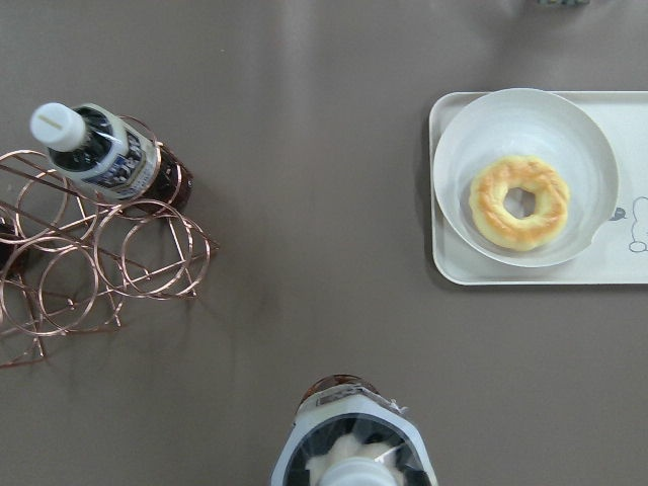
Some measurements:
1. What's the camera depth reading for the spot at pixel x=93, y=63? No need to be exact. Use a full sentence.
From the lens, the spot at pixel x=93, y=63 is about 57 cm away.
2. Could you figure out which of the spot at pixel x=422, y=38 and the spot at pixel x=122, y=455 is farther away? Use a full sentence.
Of the pair the spot at pixel x=422, y=38 and the spot at pixel x=122, y=455, the one farther out is the spot at pixel x=422, y=38.
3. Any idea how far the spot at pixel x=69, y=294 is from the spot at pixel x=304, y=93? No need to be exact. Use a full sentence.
A straight line from the spot at pixel x=69, y=294 to the spot at pixel x=304, y=93 would be 35 cm long.
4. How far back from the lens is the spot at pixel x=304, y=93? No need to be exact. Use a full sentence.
Measured from the camera, the spot at pixel x=304, y=93 is 56 cm away.
